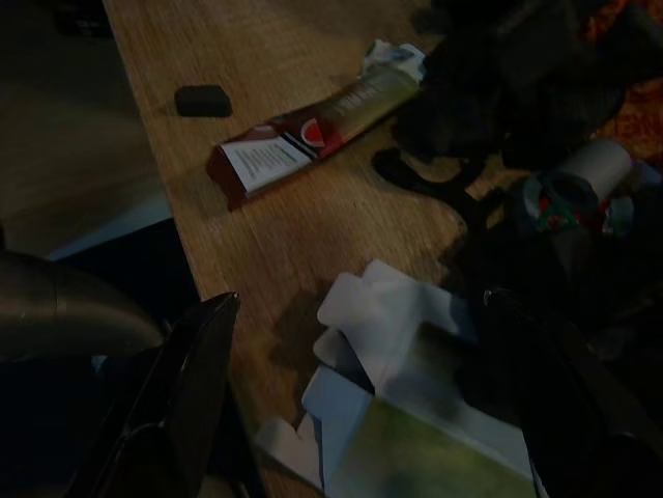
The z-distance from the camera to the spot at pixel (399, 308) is 16.3 centimetres.
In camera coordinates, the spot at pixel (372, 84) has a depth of 21.1 centimetres.
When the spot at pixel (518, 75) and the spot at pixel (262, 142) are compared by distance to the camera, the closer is the spot at pixel (518, 75).
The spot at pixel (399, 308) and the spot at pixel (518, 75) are 10.0 centimetres apart.
